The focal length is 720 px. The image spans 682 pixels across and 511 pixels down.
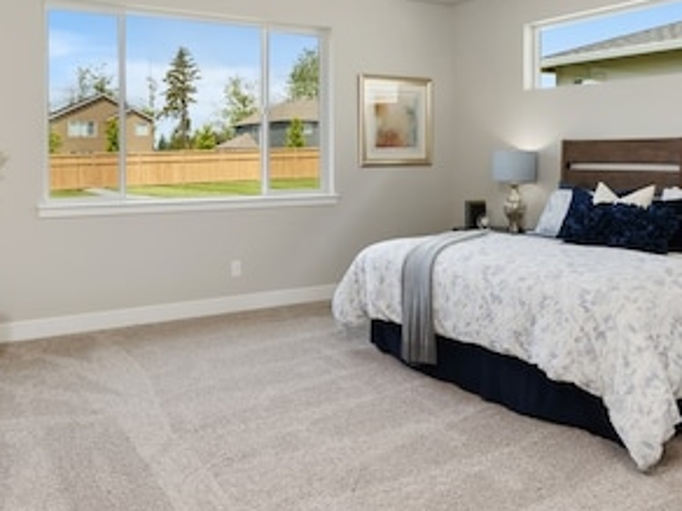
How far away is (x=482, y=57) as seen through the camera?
6195 millimetres

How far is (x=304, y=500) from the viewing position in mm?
2671

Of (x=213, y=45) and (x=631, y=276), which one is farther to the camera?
(x=213, y=45)

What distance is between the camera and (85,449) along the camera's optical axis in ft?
10.1

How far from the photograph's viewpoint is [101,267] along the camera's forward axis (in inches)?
195

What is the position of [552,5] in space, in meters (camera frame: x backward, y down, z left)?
(-5.49, -1.93, -1.62)

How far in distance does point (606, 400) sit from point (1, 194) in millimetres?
3696

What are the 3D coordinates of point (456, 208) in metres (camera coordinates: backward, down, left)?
(-6.69, -0.45, -1.06)

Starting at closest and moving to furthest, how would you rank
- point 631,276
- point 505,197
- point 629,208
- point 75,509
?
point 75,509 → point 631,276 → point 629,208 → point 505,197

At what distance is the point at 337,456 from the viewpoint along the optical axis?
10.00 feet

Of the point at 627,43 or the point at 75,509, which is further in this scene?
the point at 627,43

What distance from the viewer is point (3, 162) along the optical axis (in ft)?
14.7

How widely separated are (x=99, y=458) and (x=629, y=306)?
7.41ft

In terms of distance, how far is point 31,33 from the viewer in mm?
4511

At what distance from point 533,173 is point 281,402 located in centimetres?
301

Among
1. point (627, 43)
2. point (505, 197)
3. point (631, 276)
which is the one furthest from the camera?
point (505, 197)

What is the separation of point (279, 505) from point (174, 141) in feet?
11.0

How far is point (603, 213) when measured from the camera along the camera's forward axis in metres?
4.38

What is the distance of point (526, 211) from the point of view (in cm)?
584

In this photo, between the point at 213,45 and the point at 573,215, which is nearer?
the point at 573,215

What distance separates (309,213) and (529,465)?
3.31 meters

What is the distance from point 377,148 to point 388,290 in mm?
2244

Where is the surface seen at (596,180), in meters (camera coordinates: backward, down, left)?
(-5.30, -0.56, -1.85)
